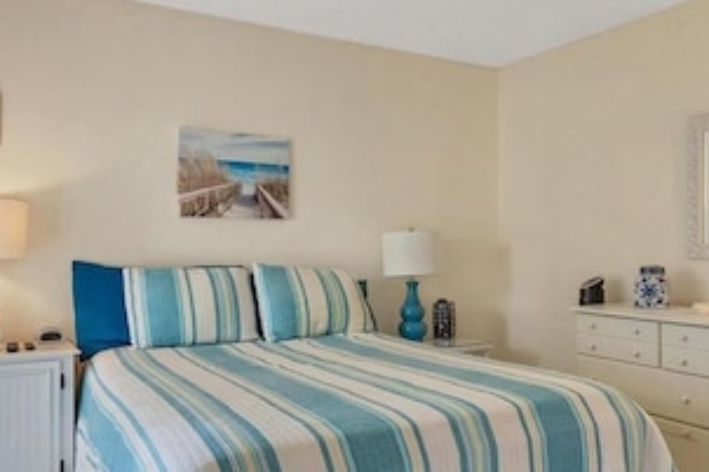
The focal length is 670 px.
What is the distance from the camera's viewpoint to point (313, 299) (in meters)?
3.34

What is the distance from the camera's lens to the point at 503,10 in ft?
11.4

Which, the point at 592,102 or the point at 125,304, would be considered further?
the point at 592,102

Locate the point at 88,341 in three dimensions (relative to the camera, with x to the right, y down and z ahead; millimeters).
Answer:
(-1158, 463, 3008)

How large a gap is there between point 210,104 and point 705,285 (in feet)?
8.74

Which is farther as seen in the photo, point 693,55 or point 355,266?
point 355,266

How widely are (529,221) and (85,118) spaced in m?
2.64

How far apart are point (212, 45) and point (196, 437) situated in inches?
97.9

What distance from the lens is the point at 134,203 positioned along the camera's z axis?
3.42 m

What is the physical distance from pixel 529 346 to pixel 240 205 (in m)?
2.03

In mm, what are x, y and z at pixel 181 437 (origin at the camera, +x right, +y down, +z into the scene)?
(-419, 496, 1677)

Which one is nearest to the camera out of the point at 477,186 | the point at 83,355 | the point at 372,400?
the point at 372,400

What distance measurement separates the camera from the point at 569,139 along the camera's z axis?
397 cm

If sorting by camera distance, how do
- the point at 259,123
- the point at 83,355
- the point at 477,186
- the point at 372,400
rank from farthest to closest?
1. the point at 477,186
2. the point at 259,123
3. the point at 83,355
4. the point at 372,400

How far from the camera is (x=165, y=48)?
3499mm

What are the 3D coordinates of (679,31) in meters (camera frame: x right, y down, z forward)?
(1.64, -1.03, 3.32)

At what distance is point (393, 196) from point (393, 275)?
528mm

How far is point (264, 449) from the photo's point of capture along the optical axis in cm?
158

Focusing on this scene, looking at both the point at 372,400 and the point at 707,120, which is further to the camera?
the point at 707,120

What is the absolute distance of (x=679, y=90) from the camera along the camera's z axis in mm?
3315

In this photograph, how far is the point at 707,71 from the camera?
3.18m

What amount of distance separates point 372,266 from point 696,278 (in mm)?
1768

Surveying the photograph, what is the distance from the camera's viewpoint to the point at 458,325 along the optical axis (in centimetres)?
433
